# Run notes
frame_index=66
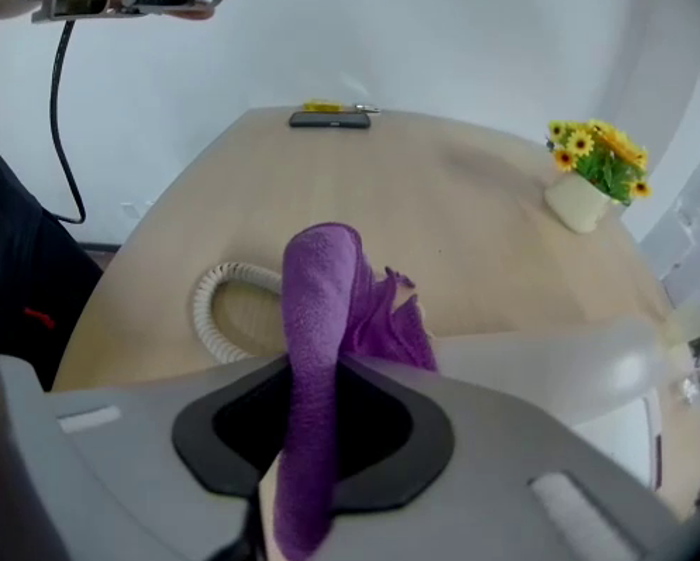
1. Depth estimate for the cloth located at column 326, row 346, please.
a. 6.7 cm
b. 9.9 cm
b
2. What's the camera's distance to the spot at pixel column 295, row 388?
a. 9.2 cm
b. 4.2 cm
a
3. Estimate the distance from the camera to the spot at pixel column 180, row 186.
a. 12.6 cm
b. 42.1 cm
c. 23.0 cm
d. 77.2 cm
c
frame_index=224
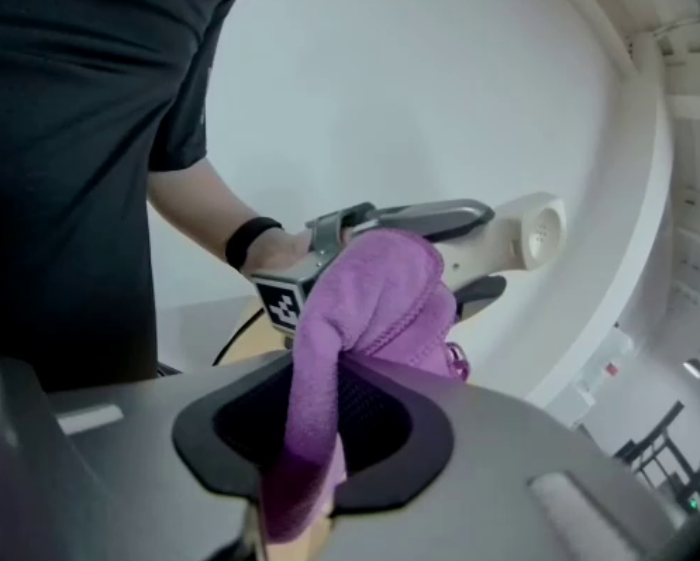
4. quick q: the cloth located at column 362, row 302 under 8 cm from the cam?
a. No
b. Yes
a
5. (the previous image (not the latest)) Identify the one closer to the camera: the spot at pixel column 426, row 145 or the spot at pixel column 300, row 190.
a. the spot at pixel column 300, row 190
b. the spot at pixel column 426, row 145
a
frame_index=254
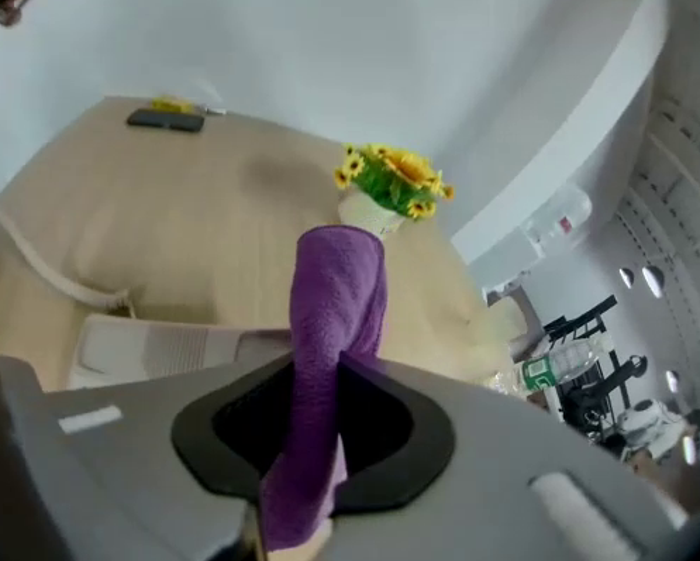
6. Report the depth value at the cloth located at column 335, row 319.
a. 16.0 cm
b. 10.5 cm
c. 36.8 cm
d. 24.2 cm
b
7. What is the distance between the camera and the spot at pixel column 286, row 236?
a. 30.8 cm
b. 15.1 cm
a
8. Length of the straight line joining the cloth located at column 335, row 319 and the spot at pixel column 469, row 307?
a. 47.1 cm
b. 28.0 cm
a
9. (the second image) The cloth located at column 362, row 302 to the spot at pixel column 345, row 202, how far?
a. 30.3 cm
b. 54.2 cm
b
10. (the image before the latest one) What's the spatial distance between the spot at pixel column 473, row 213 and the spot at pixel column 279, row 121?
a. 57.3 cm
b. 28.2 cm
a
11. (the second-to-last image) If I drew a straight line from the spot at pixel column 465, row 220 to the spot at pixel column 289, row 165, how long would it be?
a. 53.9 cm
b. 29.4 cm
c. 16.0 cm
a
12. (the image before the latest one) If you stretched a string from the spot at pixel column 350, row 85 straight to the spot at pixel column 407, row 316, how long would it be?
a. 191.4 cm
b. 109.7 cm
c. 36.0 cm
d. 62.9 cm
d
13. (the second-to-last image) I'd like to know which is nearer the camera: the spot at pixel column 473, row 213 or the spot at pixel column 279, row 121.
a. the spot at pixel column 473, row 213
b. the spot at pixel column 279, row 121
a
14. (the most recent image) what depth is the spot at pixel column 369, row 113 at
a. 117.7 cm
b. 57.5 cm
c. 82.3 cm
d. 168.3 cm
b
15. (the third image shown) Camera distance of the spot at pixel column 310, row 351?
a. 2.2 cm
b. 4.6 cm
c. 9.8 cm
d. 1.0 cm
c
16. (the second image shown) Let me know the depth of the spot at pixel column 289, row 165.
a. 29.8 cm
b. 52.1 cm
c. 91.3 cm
b
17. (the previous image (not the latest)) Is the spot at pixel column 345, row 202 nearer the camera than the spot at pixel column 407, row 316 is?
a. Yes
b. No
b
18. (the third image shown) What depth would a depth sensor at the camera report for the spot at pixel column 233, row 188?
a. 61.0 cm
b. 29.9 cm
b
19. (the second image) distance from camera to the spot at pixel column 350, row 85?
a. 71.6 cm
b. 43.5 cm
b
